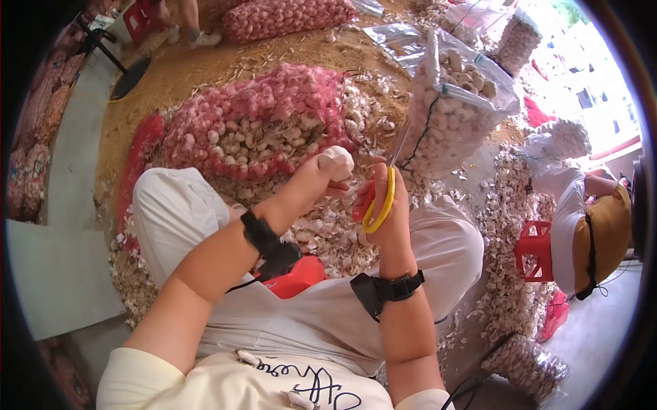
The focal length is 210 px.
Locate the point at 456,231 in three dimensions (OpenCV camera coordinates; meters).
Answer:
(0.242, 0.041, 0.340)

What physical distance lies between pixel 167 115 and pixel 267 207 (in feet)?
3.288

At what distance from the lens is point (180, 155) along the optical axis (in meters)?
0.617

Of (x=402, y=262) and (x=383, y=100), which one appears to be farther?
(x=383, y=100)

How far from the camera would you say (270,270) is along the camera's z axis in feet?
0.984

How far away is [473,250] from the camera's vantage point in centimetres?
31.9

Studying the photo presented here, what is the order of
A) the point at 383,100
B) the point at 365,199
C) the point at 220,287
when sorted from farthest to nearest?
the point at 383,100 > the point at 365,199 > the point at 220,287

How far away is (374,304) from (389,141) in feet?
2.338

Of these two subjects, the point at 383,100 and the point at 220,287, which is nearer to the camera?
the point at 220,287

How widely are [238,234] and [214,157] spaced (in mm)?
510

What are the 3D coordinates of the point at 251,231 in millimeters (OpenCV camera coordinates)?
(-108, 31, 286)

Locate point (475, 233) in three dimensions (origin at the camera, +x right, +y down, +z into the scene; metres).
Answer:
(0.286, 0.046, 0.331)

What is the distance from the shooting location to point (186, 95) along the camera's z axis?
786 mm

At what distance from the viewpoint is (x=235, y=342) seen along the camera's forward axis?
262 millimetres

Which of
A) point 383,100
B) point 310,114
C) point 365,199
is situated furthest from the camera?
point 383,100

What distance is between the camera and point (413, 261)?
0.287 m

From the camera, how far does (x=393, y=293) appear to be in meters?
0.277

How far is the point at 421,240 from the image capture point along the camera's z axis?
1.249 ft

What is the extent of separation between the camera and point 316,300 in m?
0.363

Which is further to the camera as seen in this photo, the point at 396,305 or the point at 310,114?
the point at 310,114

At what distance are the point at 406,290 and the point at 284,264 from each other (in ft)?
0.595

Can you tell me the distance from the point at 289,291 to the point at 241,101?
0.623 m

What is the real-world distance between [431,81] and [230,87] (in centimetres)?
67.8
